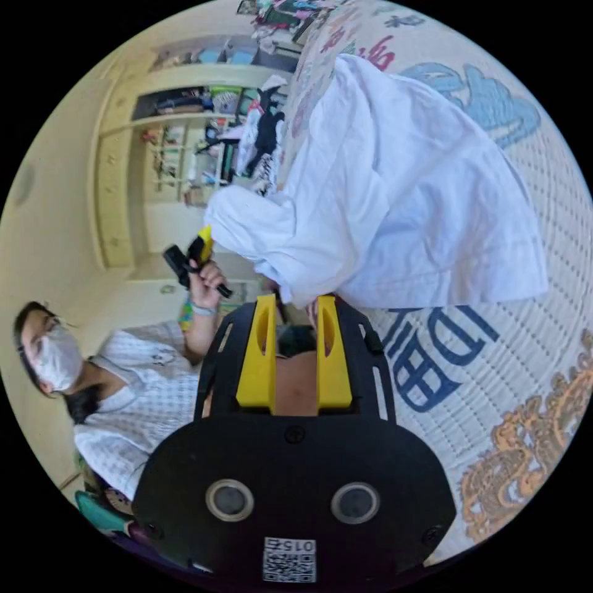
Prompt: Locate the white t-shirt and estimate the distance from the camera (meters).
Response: (396, 186), 0.093 m

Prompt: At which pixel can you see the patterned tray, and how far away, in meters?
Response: No patterned tray in view, so I can't say.

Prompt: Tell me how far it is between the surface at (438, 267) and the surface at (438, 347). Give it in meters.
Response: The actual distance between the surface at (438, 267) and the surface at (438, 347) is close to 0.045 m.

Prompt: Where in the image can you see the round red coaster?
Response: I don't see any round red coaster in this image.

